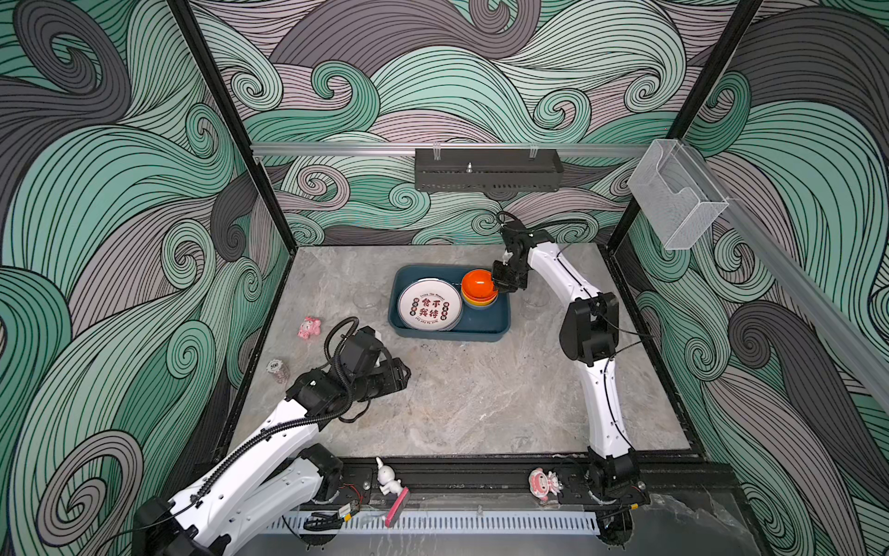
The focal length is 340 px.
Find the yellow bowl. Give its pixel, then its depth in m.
(474, 304), 1.024 m
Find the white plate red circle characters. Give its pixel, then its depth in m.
(431, 304), 1.044 m
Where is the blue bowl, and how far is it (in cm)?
(470, 305), 102.7 cm
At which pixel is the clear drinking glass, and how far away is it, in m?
(367, 302), 1.046 m
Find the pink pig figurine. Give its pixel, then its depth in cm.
(542, 483), 72.2 cm
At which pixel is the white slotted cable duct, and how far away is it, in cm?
(372, 522), 70.9 cm
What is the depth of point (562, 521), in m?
0.712
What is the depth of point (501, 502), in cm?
73.6
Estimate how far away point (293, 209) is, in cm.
117.3
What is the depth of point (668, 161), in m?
0.959
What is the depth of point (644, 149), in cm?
94.6
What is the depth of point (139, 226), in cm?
63.9
